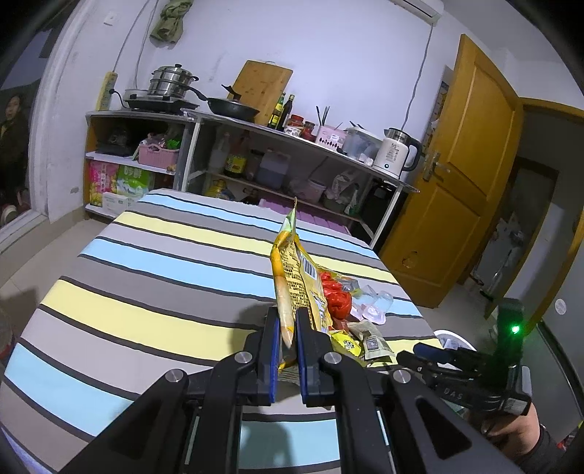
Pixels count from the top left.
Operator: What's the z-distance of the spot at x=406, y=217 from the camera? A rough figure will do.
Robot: Roughly 112cm.
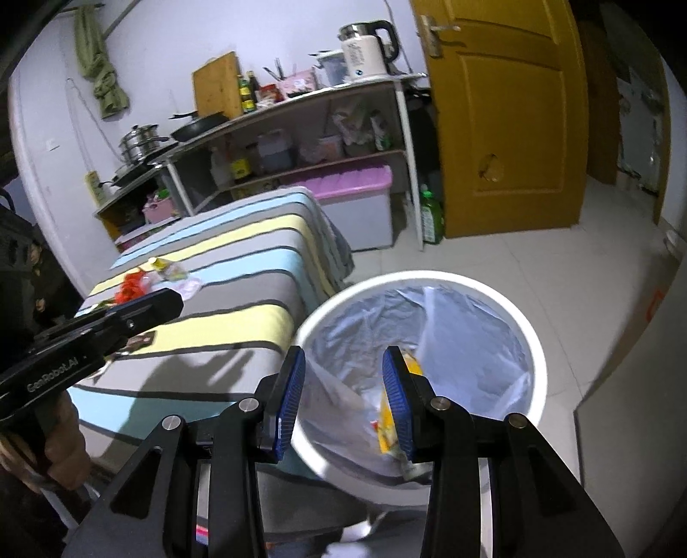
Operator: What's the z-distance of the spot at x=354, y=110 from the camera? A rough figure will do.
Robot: Roughly 92cm.
